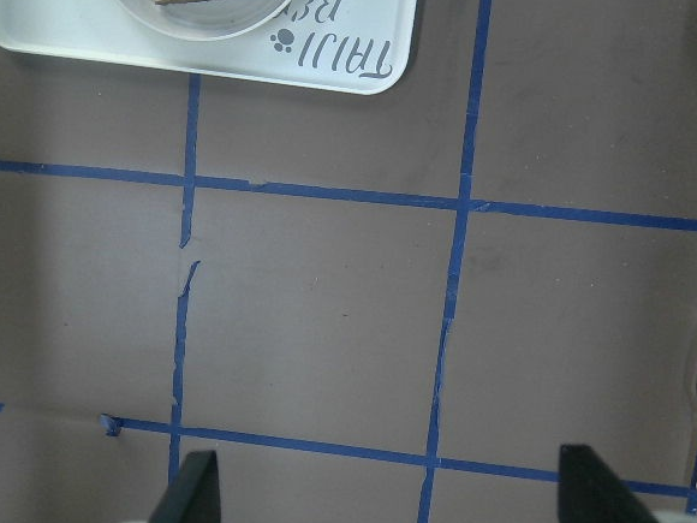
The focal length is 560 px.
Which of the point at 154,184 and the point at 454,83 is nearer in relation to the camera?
the point at 454,83

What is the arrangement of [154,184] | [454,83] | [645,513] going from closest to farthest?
[645,513] → [454,83] → [154,184]

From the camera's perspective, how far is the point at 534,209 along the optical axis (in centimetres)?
48.1

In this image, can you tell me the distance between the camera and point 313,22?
0.473 metres

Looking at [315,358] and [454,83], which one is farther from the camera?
[315,358]

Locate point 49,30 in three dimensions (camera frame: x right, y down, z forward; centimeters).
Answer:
(-26.8, -20.7, 49.3)

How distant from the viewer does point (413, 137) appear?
0.481m

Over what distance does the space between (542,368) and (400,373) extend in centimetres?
12.7

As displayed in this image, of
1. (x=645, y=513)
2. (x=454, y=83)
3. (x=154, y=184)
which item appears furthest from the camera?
(x=154, y=184)

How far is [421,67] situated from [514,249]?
0.176 m

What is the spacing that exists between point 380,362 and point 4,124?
413 millimetres

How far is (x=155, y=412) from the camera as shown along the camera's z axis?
54.0 cm

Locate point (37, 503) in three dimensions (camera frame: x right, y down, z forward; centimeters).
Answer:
(-31.8, 24.8, 56.9)

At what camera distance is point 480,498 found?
20.60 inches

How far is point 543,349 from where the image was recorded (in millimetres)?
497

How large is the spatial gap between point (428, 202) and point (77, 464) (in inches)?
17.02

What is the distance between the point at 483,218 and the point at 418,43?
15.9 cm

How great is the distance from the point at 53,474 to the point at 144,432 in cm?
11.2

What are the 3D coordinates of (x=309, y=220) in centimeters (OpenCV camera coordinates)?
(-3.5, -3.7, 49.9)

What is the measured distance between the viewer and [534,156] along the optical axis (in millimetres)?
474

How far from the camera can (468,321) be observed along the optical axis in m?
0.500

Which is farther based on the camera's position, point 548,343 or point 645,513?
point 548,343

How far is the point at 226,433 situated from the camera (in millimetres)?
537
